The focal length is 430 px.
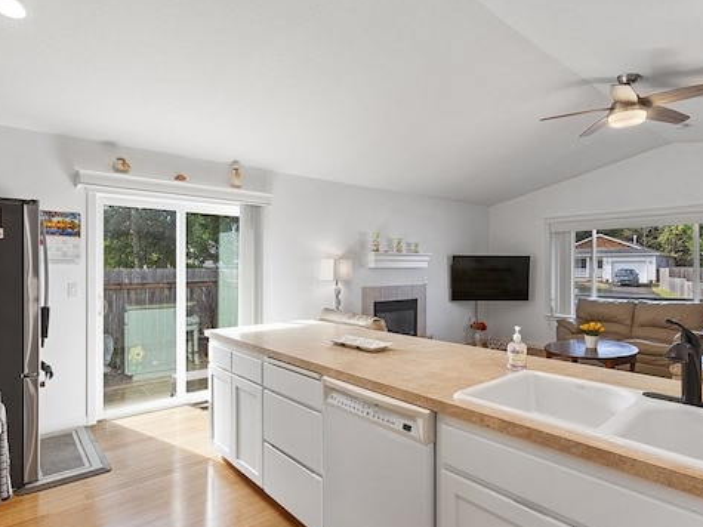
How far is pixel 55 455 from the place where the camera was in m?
3.03

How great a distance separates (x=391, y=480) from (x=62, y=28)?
2758 mm

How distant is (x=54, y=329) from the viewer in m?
3.36

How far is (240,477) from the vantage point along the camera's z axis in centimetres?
276

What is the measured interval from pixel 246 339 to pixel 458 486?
156 cm

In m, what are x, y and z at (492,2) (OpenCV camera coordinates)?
(0.83, -1.54, 2.57)

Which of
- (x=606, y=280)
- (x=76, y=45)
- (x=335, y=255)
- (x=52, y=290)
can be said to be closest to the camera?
(x=76, y=45)

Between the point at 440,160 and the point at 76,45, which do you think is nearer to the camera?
the point at 76,45

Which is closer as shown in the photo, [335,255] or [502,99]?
[502,99]

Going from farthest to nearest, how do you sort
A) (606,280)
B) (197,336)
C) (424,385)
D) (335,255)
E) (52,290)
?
1. (606,280)
2. (335,255)
3. (197,336)
4. (52,290)
5. (424,385)

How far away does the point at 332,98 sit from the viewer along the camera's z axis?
334 cm

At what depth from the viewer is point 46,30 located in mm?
2298

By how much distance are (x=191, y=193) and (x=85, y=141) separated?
35.7 inches

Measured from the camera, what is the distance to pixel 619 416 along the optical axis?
4.25 ft

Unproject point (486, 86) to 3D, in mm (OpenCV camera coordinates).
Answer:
(1075, -1416, 3493)

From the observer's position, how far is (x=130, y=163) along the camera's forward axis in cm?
370

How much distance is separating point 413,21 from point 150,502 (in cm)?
322

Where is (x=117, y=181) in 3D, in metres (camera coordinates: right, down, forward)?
(-1.91, -0.67, 3.52)

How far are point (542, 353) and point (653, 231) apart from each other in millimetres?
2183

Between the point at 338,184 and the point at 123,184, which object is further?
the point at 338,184

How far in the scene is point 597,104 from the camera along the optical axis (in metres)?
4.06

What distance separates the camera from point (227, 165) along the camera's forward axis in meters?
4.26

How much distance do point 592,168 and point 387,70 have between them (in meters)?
4.18
